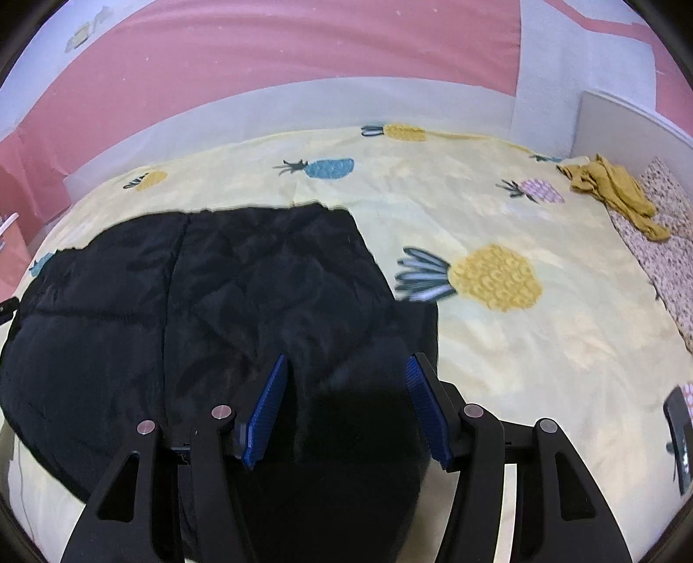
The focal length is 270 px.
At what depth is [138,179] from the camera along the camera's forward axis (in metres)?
0.592

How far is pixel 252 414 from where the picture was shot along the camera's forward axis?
71 mm

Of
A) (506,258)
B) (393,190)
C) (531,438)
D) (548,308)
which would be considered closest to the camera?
(531,438)

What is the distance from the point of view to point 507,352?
0.674 ft

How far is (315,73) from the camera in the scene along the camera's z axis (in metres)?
0.528

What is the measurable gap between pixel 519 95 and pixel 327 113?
0.556 m

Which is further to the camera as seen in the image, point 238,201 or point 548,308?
point 238,201

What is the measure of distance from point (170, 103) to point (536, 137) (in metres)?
1.073

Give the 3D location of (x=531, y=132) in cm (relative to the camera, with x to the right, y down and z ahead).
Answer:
(55.6, -46.1, 59.3)

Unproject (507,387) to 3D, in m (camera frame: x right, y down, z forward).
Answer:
(0.132, 0.084, 0.182)

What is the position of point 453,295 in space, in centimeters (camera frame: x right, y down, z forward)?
(10.7, 1.3, 25.8)

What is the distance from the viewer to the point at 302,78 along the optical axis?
53.4 cm

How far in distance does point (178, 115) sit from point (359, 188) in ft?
1.952

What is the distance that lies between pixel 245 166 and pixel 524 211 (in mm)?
573

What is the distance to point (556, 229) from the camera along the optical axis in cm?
36.3

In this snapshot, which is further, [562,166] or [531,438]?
[562,166]

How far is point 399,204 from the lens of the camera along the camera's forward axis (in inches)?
15.60

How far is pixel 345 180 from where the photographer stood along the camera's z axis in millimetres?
456

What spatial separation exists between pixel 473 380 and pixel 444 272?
0.127m

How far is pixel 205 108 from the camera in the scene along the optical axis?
0.555 m

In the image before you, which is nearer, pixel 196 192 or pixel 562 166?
pixel 196 192

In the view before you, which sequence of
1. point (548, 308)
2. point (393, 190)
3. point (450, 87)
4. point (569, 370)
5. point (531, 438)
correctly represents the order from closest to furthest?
point (531, 438) → point (569, 370) → point (548, 308) → point (393, 190) → point (450, 87)

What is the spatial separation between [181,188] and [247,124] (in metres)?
0.255
